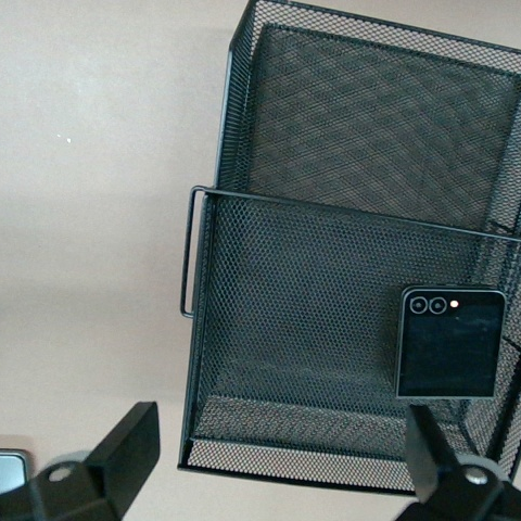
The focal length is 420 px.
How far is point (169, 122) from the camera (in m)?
0.381
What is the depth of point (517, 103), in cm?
38.6
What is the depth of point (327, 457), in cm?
32.0
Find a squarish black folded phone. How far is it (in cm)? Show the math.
Location: (452, 343)
Edges: (399, 341), (500, 347)
Size in the image = √((500 − 399)² + (347 − 341)²) = 101 px
Actual size ≈ 7.2 cm
Distance = focal length × actual size / size in the image = 420 × 7.2 / 101 = 29.9 cm
